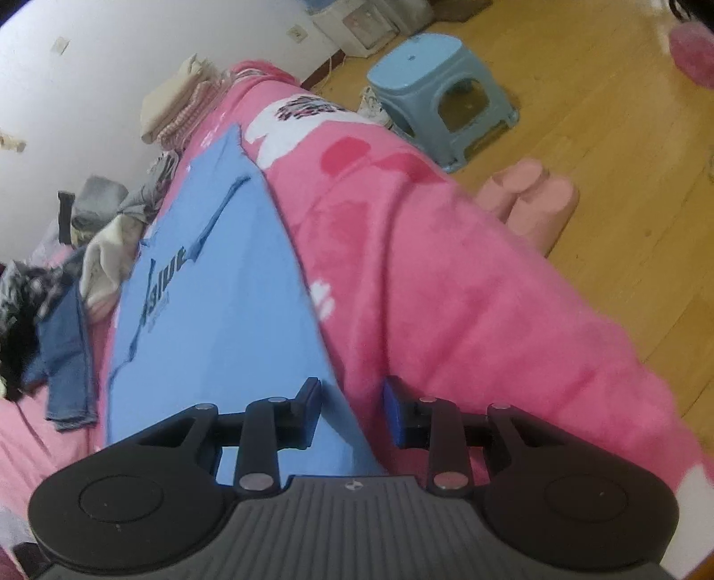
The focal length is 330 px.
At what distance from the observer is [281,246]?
0.244m

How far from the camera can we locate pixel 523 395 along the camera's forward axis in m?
0.118

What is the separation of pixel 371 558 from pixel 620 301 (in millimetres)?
642

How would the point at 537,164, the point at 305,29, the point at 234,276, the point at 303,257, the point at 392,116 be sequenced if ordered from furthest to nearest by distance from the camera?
the point at 305,29, the point at 392,116, the point at 537,164, the point at 234,276, the point at 303,257

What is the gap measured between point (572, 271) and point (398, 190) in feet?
1.687

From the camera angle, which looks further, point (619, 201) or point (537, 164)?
point (537, 164)

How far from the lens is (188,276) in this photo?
1.150ft

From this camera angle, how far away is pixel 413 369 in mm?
151

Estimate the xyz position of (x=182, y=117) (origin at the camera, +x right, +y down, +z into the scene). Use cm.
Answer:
(-42.6, -46.7, 65.4)

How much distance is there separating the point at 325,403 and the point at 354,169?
0.169 meters

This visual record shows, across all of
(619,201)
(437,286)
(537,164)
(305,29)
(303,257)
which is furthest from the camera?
(305,29)

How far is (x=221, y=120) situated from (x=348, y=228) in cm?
51.5

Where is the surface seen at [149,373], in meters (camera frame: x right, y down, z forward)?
(-0.254, 0.086, 0.351)

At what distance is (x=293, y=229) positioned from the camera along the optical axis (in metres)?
0.244

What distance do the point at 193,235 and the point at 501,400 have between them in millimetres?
385

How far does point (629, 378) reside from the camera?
4.15 inches

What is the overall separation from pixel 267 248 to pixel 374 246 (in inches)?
4.20

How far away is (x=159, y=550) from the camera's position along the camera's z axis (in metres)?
0.034

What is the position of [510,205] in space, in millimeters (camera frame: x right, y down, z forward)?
(325, -206, 610)

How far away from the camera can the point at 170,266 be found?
16.33 inches

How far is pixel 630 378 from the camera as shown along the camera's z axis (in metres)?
0.105

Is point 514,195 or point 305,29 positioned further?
point 305,29

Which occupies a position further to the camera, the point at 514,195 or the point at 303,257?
the point at 514,195
